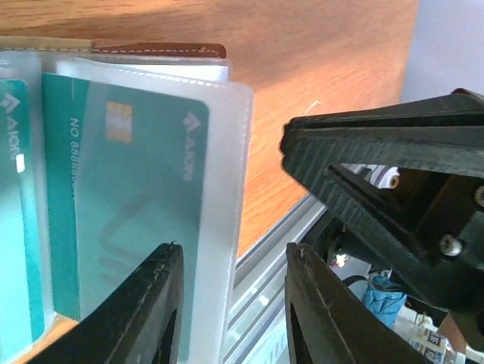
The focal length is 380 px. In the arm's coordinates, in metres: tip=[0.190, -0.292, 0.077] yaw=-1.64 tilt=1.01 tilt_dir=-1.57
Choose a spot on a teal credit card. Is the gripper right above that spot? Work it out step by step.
Teal credit card: at (125, 147)
Spot straight below the gripper: (215, 254)
Error right in the image ~ -0.003 m
Error up in the image ~ 0.026 m
Image right, in the arm's axes = (cos(yaw), sin(yaw)) = (cos(-1.64), sin(-1.64)) = (-0.069, -0.998)
Image up, in the arm's axes = (-sin(yaw), cos(yaw)) = (0.998, -0.069)
Move = error right * image right + error up * image up = -0.003 * (-0.069, -0.998) + 0.026 * (0.998, -0.069) = (0.026, 0.001) m
Target = tip + move = (0.190, -0.292) + (0.026, 0.001) = (0.216, -0.291) m
Distance to move = sqrt(0.026**2 + 0.001**2) = 0.026 m
Lined up (within 0.02 m)? 0.026 >= 0.02, so no
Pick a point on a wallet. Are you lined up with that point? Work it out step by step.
Wallet: at (83, 153)
Spot straight below the gripper: (215, 254)
Error right in the image ~ -0.008 m
Error up in the image ~ 0.022 m
Image right, in the arm's axes = (cos(yaw), sin(yaw)) = (cos(-1.64), sin(-1.64)) = (-0.069, -0.998)
Image up, in the arm's axes = (-sin(yaw), cos(yaw)) = (0.998, -0.069)
Move = error right * image right + error up * image up = -0.008 * (-0.069, -0.998) + 0.022 * (0.998, -0.069) = (0.023, 0.006) m
Target = tip + move = (0.190, -0.292) + (0.023, 0.006) = (0.213, -0.286) m
Distance to move = sqrt(0.023**2 + 0.006**2) = 0.024 m
Lined up (within 0.02 m)? 0.024 >= 0.02, so no
